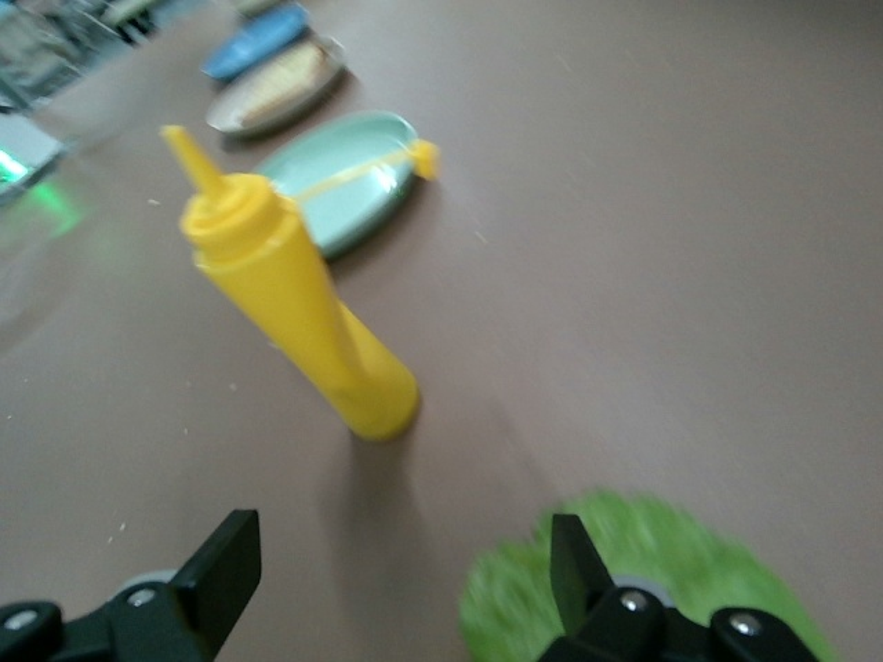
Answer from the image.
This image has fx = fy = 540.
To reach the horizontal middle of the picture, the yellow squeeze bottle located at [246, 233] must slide right.
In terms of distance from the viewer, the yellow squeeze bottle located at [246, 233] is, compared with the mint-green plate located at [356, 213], closer.
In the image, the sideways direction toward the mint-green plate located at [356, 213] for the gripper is left.
